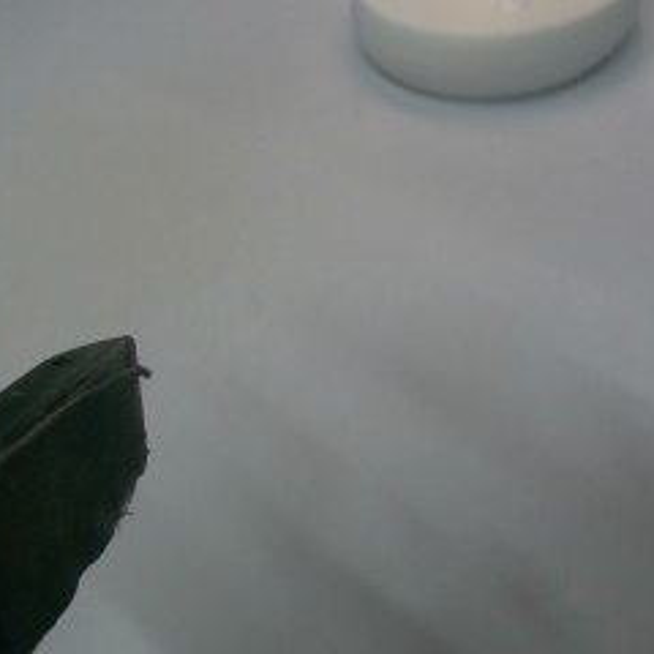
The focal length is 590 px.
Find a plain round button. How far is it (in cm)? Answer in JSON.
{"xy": [464, 47], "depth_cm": 21.8}
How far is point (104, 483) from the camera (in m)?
0.076
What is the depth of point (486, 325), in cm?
17.2
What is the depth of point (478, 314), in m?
0.174
